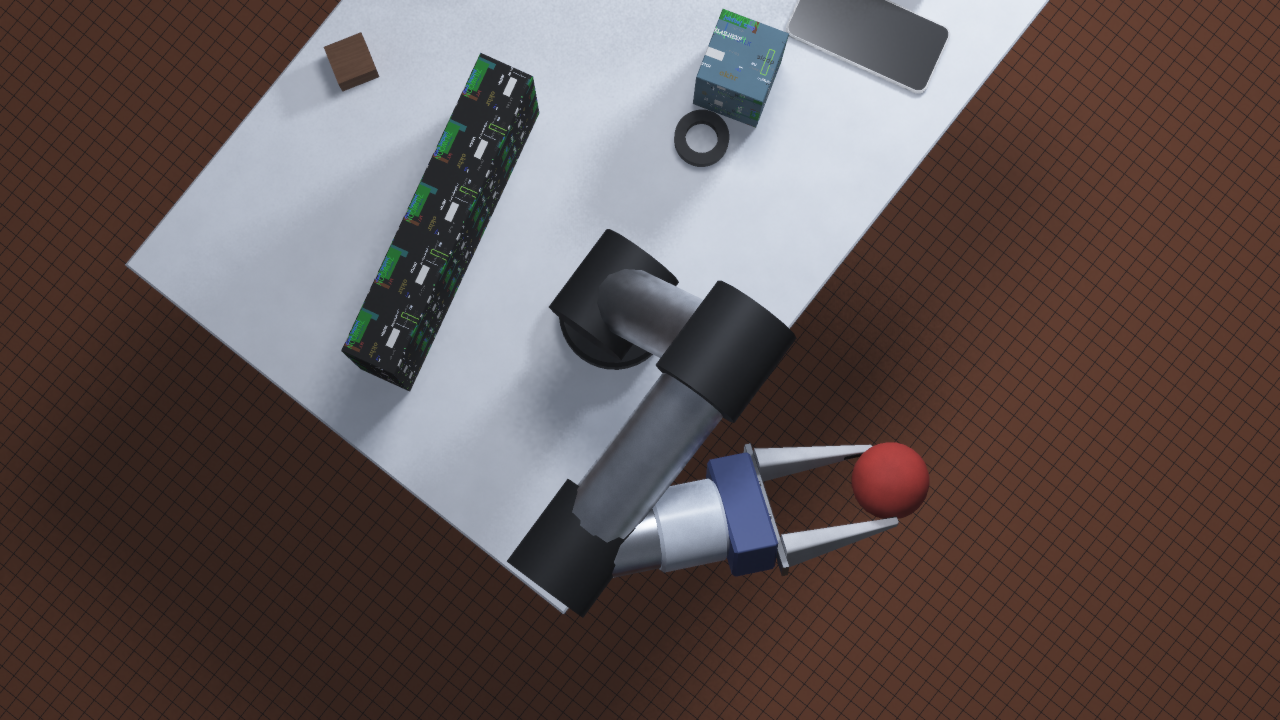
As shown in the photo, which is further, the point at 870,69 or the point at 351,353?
the point at 870,69

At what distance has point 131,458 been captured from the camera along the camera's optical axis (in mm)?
3376

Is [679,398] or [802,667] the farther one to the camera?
[802,667]

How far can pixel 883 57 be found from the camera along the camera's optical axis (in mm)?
2722

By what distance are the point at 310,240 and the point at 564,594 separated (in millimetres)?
536

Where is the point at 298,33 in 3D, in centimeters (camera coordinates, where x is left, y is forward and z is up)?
(42.5, 342.6, 40.7)

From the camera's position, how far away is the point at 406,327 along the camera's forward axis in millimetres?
2514

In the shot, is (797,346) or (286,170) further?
(797,346)

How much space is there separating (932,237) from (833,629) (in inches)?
19.65

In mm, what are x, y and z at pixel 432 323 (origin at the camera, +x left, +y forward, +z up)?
(198, 2626, 35)

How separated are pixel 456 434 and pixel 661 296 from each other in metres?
0.368

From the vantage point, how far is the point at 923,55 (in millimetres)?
2722

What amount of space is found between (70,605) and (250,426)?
308 millimetres

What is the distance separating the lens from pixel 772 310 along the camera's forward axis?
106.53 inches

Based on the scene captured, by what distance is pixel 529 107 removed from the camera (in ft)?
8.591

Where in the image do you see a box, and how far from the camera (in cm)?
(444,223), 252.4 cm

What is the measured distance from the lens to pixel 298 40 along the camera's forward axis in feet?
11.238

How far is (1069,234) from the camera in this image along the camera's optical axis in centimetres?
340.7

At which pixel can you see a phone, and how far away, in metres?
(873, 38), 2.723 metres
